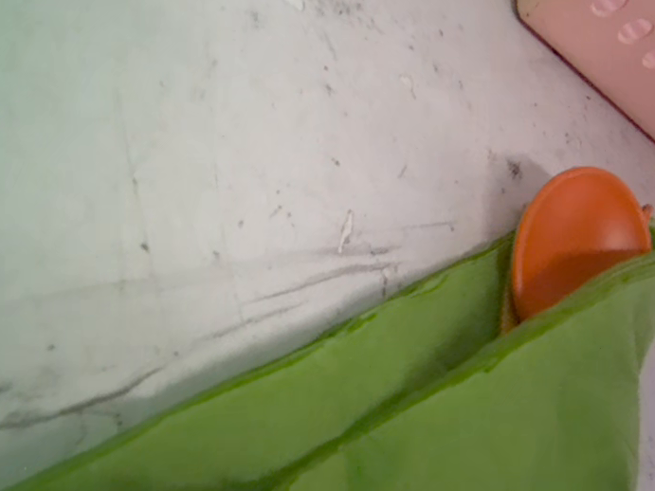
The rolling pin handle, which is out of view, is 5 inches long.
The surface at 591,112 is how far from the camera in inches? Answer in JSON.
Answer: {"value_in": 9.0}
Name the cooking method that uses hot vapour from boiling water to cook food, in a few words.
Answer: Steaming
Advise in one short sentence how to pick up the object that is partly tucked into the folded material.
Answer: Grip its exposed rounded end gently and slide it out without snagging the material.
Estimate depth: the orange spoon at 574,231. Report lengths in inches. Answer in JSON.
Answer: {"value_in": 6.3}
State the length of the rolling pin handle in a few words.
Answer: 5 inches
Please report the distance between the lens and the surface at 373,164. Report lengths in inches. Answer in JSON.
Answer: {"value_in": 5.8}
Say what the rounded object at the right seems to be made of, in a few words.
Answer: Smooth plastic or silicone
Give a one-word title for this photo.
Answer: Tucked
